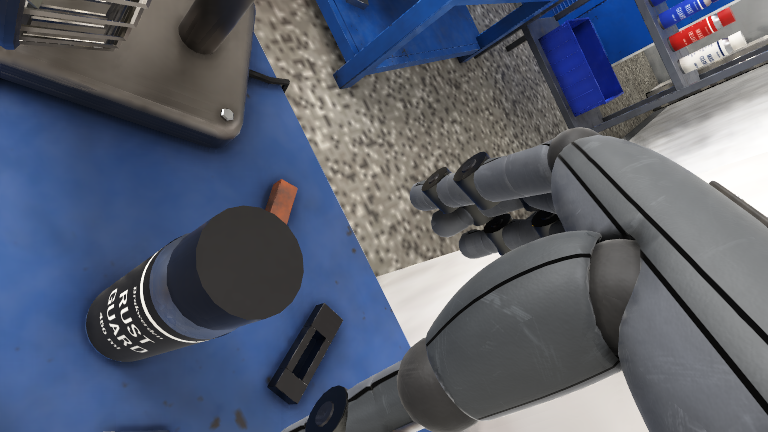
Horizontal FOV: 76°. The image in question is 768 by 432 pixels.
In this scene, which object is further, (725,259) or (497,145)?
(497,145)

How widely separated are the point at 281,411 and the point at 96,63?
1.157 ft

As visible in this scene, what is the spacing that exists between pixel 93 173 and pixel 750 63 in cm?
215.0

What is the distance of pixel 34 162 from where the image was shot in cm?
39.3

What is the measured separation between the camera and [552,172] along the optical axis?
11.2 cm

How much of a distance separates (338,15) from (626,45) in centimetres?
180.3

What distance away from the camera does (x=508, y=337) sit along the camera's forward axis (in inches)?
3.11

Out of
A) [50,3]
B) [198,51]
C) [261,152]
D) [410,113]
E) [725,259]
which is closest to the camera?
[725,259]

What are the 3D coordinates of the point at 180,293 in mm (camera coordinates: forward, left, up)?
(248, 103, -39)

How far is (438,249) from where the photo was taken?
181.3 cm

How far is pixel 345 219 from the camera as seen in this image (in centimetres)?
59.4

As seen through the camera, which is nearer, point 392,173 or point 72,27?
point 72,27

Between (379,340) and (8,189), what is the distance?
1.258ft

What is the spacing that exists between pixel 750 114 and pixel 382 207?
1752mm

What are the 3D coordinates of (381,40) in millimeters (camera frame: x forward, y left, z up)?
(1535, 8, 552)

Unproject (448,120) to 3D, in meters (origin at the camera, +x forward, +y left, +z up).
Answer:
(2.112, -0.279, 0.413)

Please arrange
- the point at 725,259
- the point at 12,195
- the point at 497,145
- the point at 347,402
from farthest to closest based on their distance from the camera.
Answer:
the point at 497,145
the point at 12,195
the point at 347,402
the point at 725,259

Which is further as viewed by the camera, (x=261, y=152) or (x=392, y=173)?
(x=392, y=173)

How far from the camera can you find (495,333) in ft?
0.263

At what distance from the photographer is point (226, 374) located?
444 mm

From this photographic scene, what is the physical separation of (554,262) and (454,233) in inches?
4.31

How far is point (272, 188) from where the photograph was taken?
1.752 feet

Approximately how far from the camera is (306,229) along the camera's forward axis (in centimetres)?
55.1
